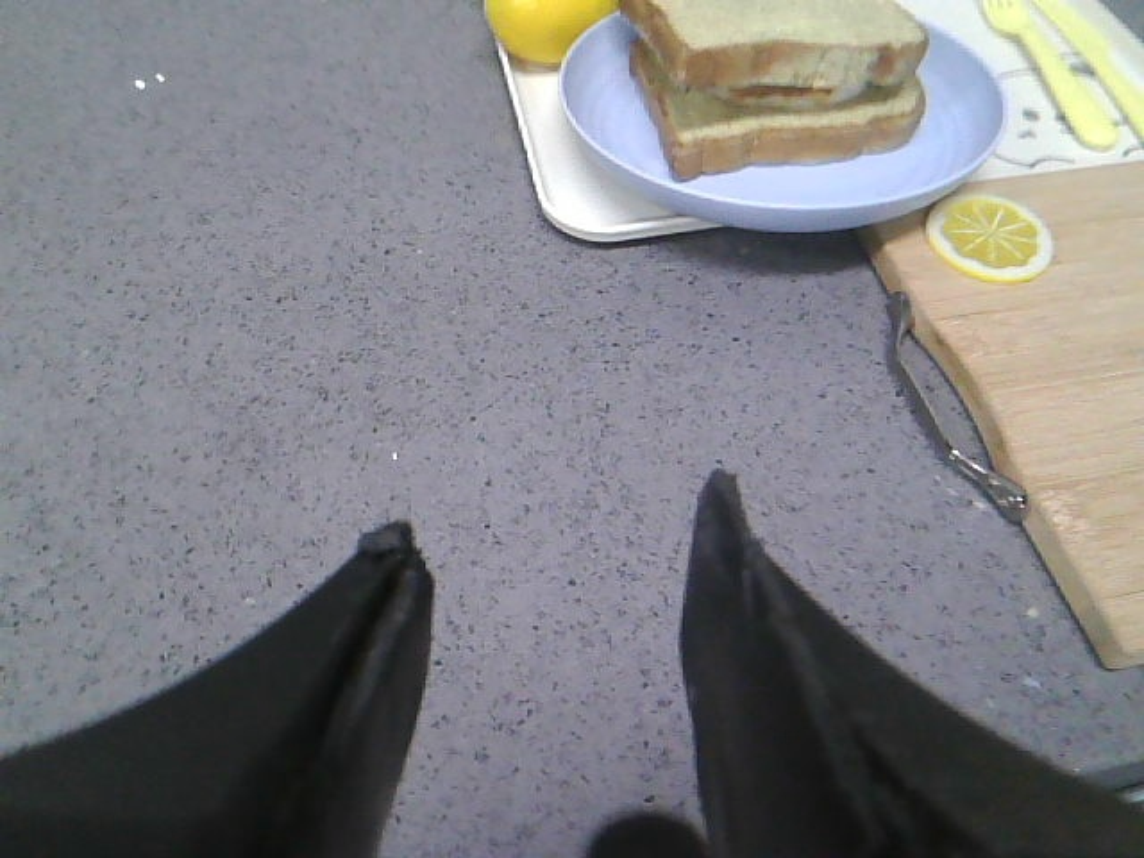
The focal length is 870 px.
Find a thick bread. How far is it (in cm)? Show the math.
Location: (708, 134)
Edges: (650, 108), (902, 142)
Span in the image = sqrt((902 - 650)**2 + (142 - 108)**2) = 254 px
Physical span ~ 12.8 cm
Depth = focal length * physical span / span in the image = 870 * 12.8 / 254 = 43.8 cm
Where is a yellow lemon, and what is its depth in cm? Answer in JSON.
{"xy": [984, 233], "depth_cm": 41.5}
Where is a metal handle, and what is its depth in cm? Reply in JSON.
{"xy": [1007, 496], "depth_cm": 33.8}
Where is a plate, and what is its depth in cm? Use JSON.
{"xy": [605, 102], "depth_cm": 48.5}
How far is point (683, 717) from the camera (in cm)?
29.5
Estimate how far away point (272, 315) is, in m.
0.41
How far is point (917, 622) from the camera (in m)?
0.32
